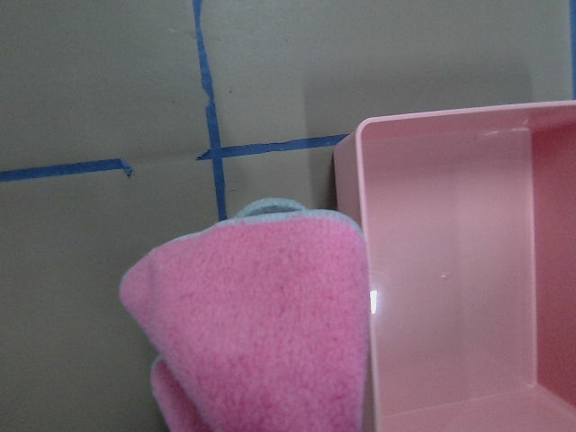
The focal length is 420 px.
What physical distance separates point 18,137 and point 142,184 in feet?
0.38

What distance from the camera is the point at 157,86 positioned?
1.287 feet

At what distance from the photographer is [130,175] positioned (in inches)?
15.58

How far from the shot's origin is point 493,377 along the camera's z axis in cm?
47.5

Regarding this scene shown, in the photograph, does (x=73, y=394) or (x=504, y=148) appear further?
(x=504, y=148)

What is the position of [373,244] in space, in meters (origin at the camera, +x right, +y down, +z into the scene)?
(0.088, 0.031, 0.437)

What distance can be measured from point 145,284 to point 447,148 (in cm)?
39.1

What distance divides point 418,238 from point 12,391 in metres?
0.43

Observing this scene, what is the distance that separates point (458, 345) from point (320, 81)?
32.3 cm

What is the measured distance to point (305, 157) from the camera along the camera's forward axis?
16.49 inches

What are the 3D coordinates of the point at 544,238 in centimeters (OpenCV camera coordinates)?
(28.1, 2.7, 45.7)

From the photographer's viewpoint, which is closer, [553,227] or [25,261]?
[25,261]

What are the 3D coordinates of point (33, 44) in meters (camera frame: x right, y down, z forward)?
(-0.229, -0.153, 0.372)

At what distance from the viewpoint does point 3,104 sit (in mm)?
373

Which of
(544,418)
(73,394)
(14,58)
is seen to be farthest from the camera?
(544,418)

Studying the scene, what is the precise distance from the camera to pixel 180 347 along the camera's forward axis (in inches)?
4.31

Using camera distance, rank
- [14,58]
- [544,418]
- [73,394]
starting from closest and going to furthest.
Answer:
[14,58], [73,394], [544,418]

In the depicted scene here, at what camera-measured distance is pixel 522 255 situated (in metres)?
0.47

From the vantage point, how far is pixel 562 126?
41.9 cm

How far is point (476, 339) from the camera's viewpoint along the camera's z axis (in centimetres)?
46.7

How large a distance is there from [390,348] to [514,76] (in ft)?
1.06

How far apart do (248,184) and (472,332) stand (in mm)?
298

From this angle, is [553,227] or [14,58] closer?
[14,58]
